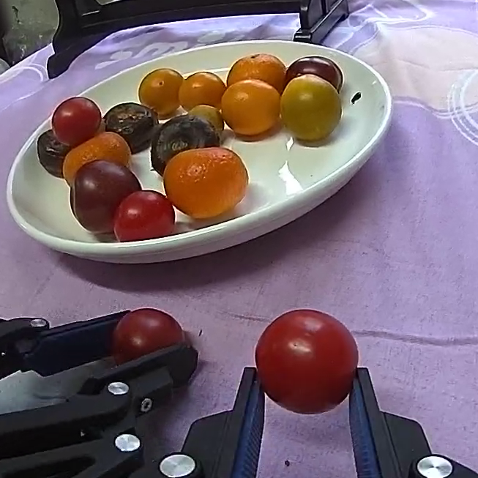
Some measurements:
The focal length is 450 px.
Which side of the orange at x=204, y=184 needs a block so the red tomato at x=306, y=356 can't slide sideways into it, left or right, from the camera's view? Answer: Right
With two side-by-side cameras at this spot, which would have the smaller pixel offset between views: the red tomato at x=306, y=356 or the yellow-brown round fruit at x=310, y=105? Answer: The yellow-brown round fruit
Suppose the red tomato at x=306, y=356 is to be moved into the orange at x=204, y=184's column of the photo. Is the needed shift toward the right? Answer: No
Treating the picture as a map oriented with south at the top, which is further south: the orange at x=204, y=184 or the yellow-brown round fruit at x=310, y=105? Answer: The yellow-brown round fruit
